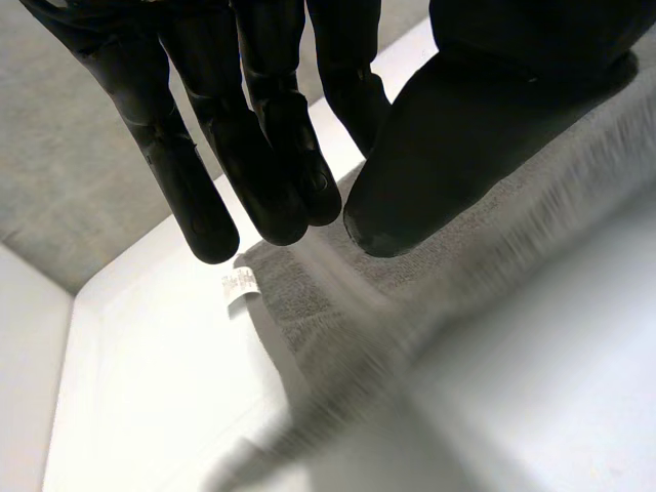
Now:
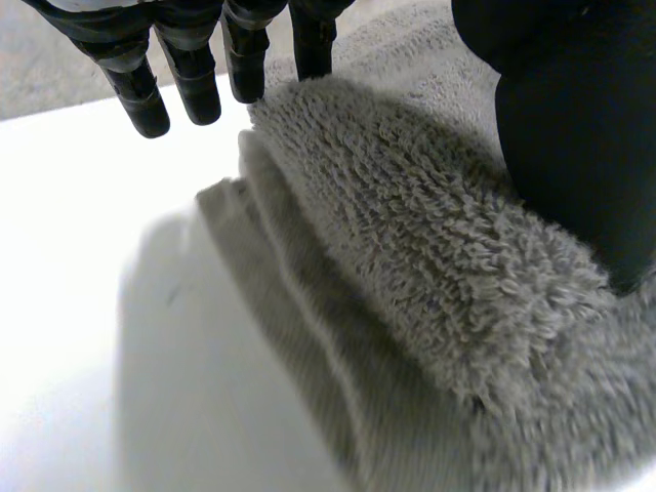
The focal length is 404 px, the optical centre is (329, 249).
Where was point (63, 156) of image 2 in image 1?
[240, 217]
